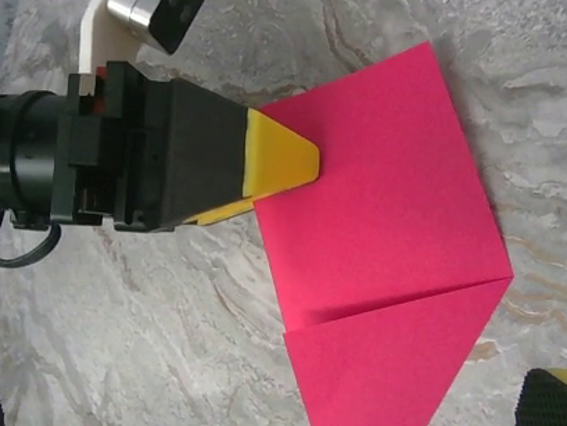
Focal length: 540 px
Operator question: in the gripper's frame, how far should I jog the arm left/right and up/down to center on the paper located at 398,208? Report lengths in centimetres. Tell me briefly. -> Shift 5.8 cm to the right and 2.7 cm down.
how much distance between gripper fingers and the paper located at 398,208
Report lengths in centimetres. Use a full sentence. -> The Euclidean distance from the gripper fingertips to the paper located at 398,208 is 14.1 cm.
